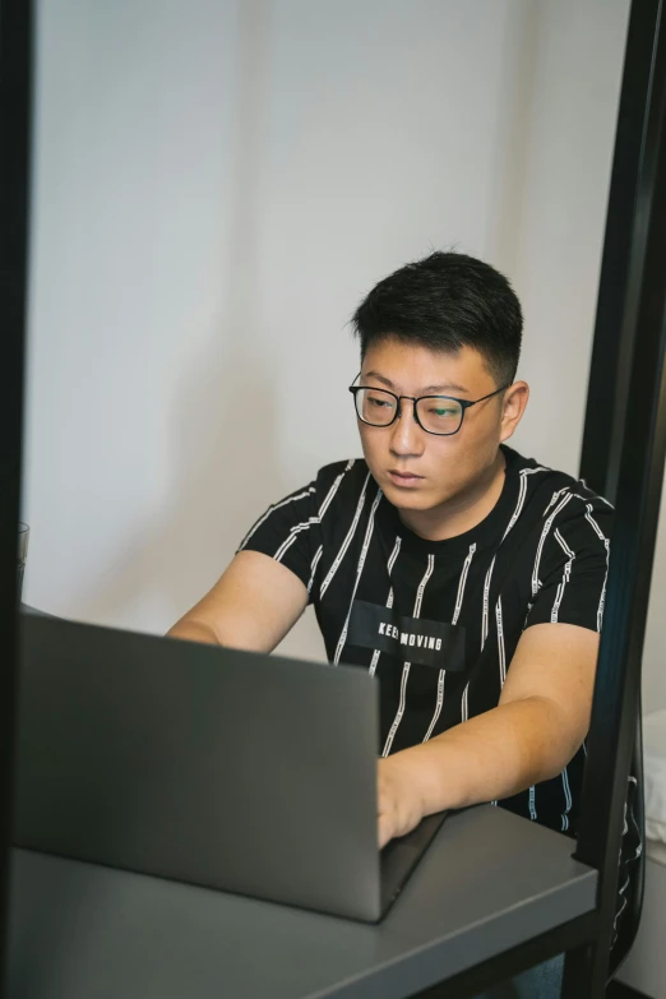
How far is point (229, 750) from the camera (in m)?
0.788
